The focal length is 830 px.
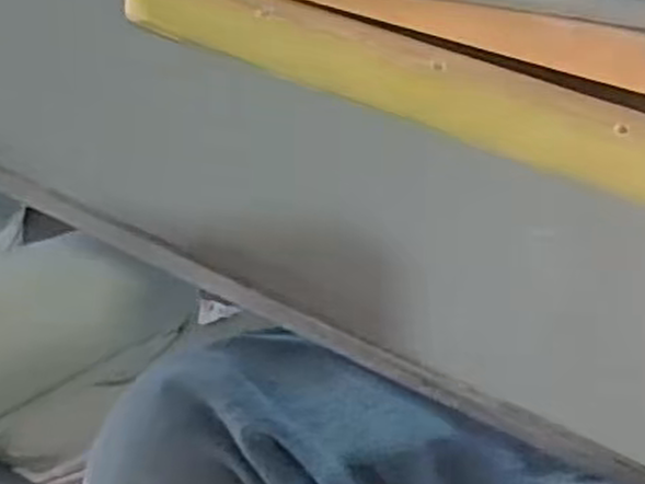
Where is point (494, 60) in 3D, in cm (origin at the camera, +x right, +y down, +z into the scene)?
(6.5, -6.8, 30.4)

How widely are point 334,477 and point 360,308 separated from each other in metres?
0.140

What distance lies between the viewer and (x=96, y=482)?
1.333 ft

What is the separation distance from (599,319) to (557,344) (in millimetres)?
17

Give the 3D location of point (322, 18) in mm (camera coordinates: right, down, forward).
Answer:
(1, -88, 328)

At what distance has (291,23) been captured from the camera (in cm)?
33.2

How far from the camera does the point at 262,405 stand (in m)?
0.398

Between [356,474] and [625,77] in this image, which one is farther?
[356,474]

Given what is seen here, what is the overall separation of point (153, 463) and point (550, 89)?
24.1 centimetres

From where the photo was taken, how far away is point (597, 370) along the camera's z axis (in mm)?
253

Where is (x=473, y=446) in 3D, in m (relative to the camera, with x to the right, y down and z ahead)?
(0.074, 0.100, 0.402)

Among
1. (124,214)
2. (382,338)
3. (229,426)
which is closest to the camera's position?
(382,338)

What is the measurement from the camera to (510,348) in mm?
259

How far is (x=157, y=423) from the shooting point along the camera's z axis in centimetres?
40.0

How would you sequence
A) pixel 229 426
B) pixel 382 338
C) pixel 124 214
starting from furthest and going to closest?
1. pixel 229 426
2. pixel 124 214
3. pixel 382 338

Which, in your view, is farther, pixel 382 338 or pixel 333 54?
pixel 333 54

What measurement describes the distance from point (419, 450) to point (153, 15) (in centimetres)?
22.8

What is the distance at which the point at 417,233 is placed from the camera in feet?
0.940

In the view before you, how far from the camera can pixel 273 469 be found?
0.384 m

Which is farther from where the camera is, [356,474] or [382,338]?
[356,474]

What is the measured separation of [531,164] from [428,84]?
5.1 centimetres

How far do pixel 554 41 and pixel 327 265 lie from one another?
4.67 inches

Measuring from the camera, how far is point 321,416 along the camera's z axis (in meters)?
0.400
